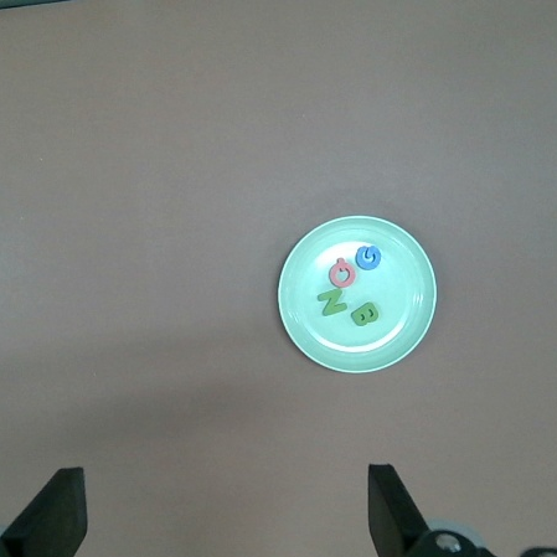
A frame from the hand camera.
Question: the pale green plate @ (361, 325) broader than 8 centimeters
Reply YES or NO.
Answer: YES.

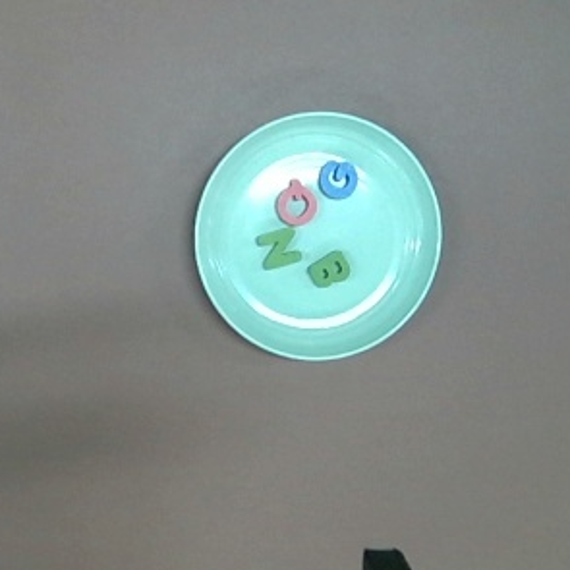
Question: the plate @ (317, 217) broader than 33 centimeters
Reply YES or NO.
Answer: NO.

